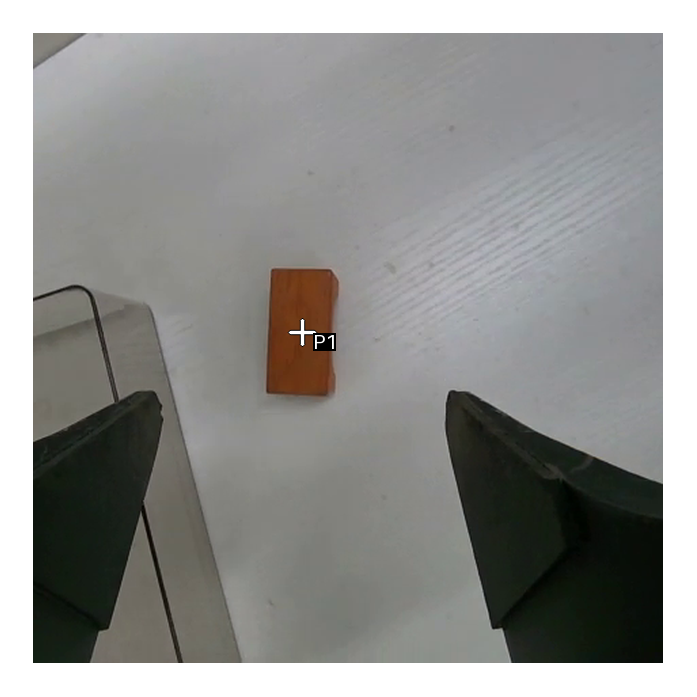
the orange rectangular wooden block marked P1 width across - 2.9 centimeters
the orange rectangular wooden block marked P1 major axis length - 5.7 centimeters
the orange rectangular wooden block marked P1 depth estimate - 24.4 centimeters
